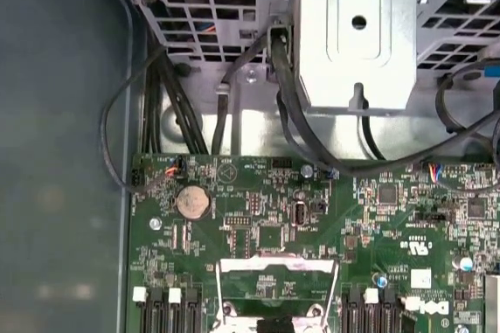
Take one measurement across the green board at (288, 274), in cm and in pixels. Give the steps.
True span ~ 22.5 cm
Edges: (128, 270), (483, 279)
Apparent span = sqrt((483 - 128)**2 + (279 - 270)**2) = 355 px
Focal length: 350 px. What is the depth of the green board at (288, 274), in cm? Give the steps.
Depth = focal length * true span / apparent span = 350 * 22.5 / 355 = 22.2 cm
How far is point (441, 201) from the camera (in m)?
0.220
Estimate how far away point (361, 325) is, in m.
0.213
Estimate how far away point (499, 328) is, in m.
0.207
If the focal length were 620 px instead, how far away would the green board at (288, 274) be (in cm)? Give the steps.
Depth = focal length * true span / apparent span = 620 * 22.5 / 355 = 39.3 cm
